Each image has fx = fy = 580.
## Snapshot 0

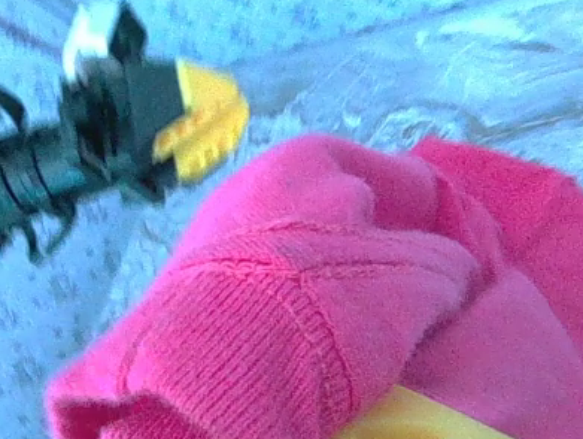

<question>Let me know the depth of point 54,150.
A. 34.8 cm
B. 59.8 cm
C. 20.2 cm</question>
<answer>A</answer>
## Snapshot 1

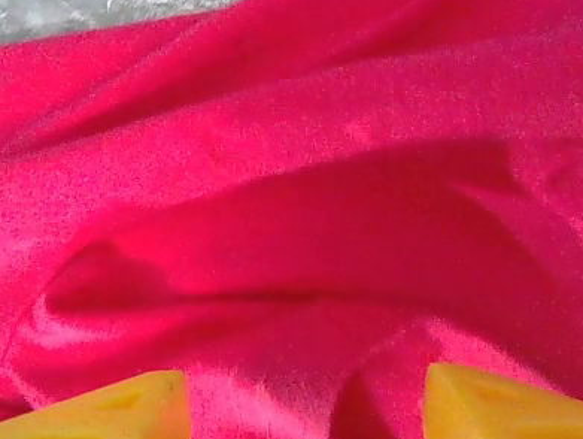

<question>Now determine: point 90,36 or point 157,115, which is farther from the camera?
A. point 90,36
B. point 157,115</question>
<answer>A</answer>
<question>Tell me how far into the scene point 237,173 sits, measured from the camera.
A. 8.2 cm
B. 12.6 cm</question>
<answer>B</answer>
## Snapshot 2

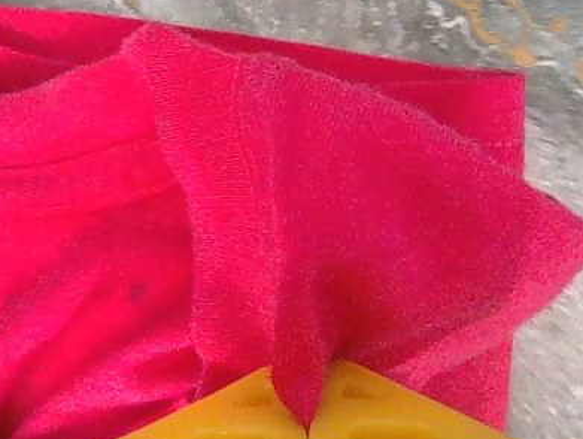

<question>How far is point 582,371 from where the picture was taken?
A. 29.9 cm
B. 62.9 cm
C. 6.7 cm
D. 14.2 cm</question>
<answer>D</answer>
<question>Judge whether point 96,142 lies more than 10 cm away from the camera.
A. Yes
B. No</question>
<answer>A</answer>
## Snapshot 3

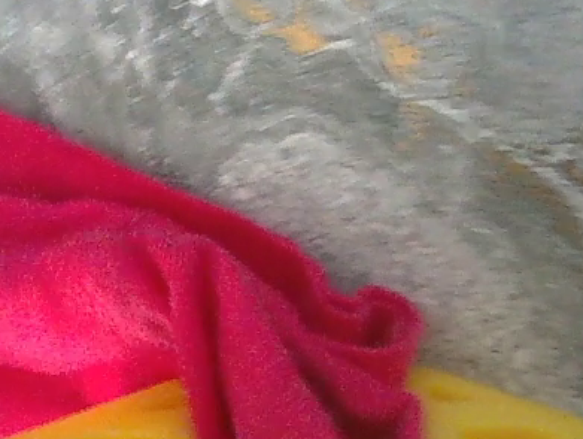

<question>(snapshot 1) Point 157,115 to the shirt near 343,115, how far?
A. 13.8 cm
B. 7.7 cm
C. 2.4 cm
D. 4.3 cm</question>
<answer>D</answer>
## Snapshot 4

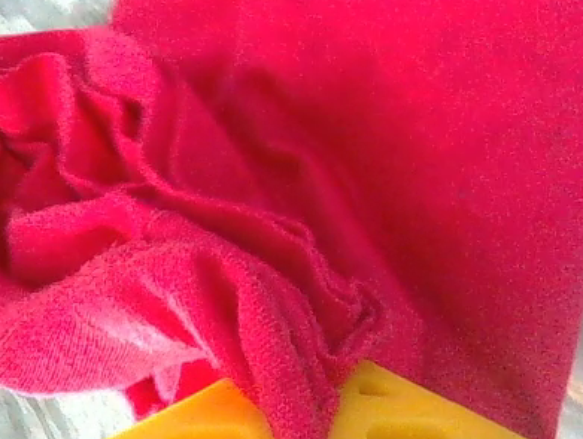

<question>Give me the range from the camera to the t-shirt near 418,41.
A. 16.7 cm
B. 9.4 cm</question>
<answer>A</answer>
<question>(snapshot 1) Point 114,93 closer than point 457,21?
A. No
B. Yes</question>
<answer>A</answer>
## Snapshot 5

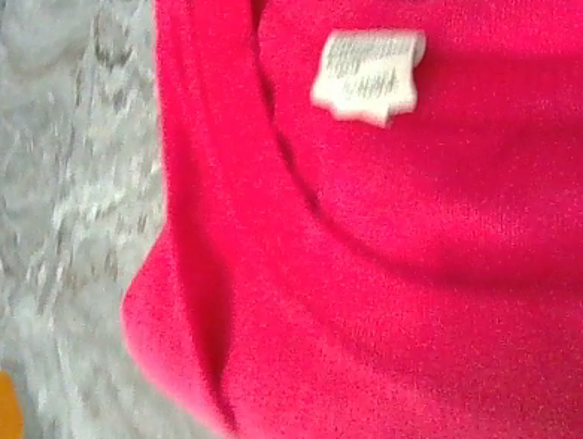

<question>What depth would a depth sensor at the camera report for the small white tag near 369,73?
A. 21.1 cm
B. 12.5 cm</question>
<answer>B</answer>
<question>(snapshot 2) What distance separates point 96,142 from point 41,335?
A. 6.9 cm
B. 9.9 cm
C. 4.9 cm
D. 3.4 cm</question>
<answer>C</answer>
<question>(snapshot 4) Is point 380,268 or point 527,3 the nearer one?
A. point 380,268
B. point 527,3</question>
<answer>B</answer>
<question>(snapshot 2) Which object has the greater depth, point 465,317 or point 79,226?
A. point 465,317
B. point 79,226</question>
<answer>B</answer>
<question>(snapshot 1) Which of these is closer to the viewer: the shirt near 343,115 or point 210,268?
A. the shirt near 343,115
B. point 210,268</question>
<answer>A</answer>
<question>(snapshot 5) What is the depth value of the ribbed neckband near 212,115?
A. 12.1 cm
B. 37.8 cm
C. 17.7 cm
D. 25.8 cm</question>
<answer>C</answer>
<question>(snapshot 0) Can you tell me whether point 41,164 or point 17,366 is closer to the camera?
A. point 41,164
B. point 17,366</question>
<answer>A</answer>
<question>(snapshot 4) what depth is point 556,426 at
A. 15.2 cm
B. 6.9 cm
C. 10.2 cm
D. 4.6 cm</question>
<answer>A</answer>
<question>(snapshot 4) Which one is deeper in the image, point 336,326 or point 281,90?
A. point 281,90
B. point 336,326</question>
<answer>A</answer>
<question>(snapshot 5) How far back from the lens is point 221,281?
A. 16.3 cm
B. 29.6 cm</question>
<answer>A</answer>
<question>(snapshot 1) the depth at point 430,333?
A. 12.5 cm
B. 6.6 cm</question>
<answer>A</answer>
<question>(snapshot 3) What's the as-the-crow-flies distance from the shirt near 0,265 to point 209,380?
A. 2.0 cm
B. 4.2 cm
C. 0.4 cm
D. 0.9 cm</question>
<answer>B</answer>
